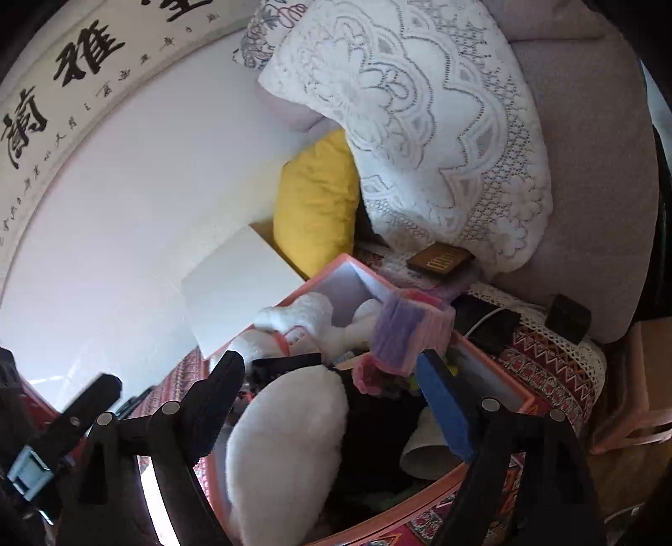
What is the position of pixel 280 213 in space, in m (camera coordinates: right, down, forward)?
(-0.138, -0.197, 0.693)

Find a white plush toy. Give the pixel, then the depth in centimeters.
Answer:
[286,441], 18.3 centimeters

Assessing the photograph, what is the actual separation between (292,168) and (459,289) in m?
0.513

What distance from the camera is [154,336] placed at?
77.6 centimetres

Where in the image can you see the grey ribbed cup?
(424, 452)

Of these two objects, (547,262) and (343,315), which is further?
(343,315)

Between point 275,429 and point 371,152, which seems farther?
point 371,152

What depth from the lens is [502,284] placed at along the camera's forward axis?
1.170ft

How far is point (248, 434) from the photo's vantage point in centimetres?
18.6

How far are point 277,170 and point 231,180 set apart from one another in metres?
0.157

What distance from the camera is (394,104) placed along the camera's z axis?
0.279m

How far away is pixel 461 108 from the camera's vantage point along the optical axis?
0.219m

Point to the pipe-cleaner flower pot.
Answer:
(410,332)

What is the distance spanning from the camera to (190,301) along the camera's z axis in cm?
69.2

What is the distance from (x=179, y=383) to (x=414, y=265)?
0.725 meters

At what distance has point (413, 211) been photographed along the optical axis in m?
0.459

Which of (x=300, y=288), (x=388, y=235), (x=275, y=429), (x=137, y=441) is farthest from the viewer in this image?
(x=388, y=235)

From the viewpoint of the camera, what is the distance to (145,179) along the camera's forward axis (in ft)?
2.019

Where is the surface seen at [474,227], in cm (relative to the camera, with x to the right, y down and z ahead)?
(20.9, -8.3, 32.9)

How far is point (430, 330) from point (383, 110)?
30.2 centimetres
